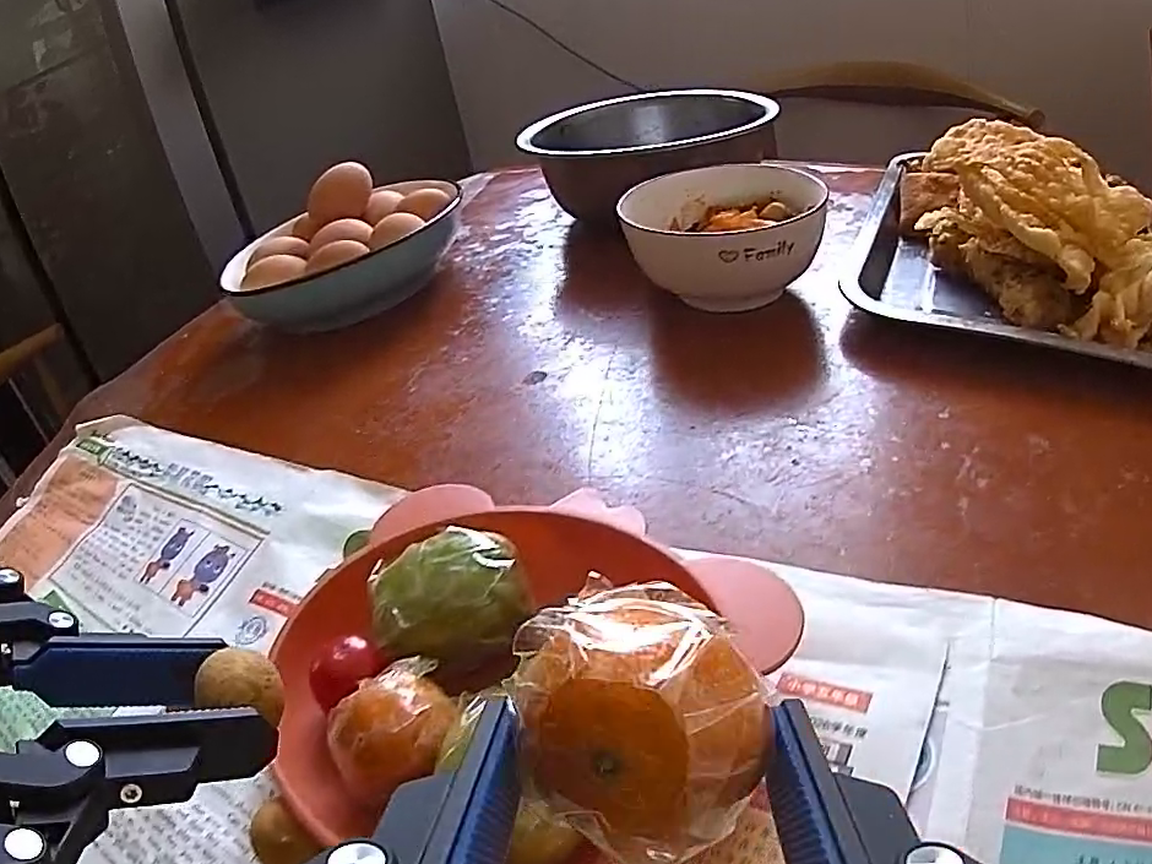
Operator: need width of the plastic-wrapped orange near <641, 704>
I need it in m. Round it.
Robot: 0.04m
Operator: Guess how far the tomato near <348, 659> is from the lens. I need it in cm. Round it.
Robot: 22cm
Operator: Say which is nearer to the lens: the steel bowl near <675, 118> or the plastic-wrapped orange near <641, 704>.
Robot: the plastic-wrapped orange
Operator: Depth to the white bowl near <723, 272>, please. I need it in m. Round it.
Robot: 0.36m
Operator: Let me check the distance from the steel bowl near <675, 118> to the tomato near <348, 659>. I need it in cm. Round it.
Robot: 50cm
